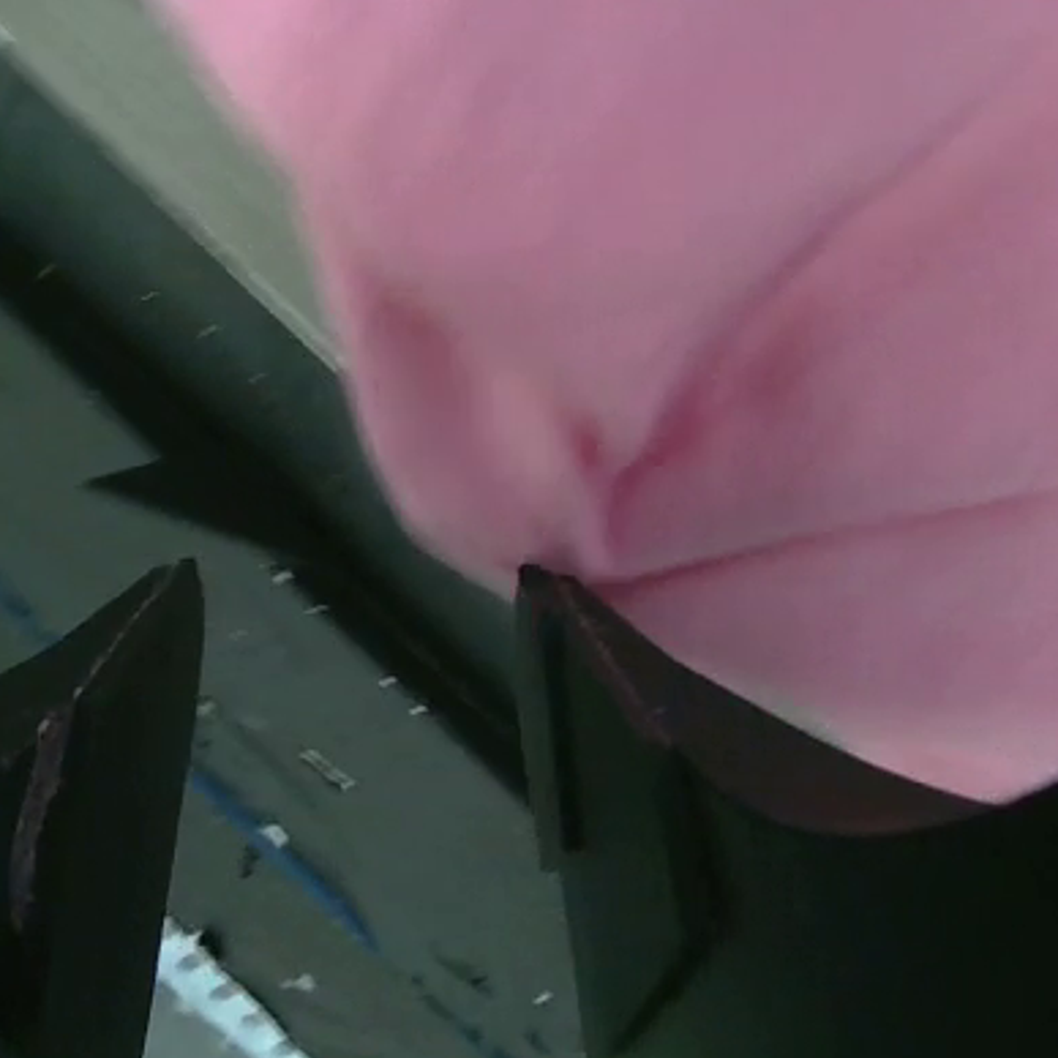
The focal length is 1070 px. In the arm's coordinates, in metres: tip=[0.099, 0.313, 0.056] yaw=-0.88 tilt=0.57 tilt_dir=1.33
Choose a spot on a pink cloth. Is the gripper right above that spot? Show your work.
Pink cloth: at (770, 173)
Where the gripper would land: (444, 490)
Offset right in the picture: about 0.045 m
Offset up in the picture: about 0.054 m
Picture right, in the arm's axes = (cos(yaw), sin(yaw)) = (cos(-0.88), sin(-0.88)) = (0.637, -0.771)
Picture up, in the arm's axes = (-sin(yaw), cos(yaw)) = (0.771, 0.637)
Move = offset right * picture right + offset up * picture up = 0.045 * (0.637, -0.771) + 0.054 * (0.771, 0.637) = (0.070, 0.000) m
New position = tip + move = (0.099, 0.313) + (0.070, 0.000) = (0.169, 0.313) m
Distance to move = sqrt(0.070^2 + 0.000^2) = 0.070 m
Lined up (within 0.02 m)? 0.070 >= 0.02, so no
